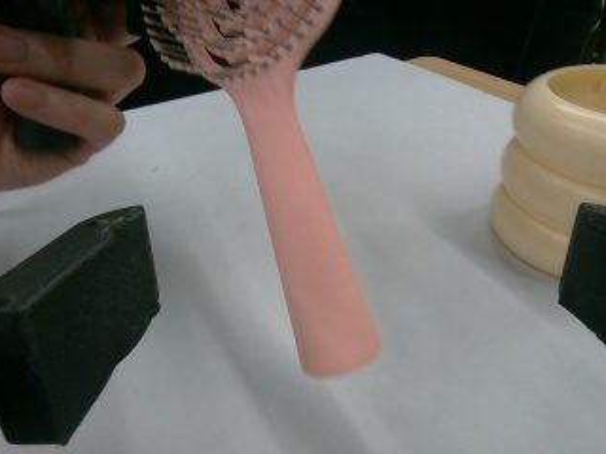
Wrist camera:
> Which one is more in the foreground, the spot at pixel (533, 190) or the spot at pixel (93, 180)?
The spot at pixel (533, 190)
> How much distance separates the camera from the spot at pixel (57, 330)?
6.3 cm
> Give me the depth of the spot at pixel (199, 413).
19.1 cm
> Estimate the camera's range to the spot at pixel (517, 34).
123.1 cm
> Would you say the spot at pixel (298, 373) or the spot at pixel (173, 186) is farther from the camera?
The spot at pixel (173, 186)
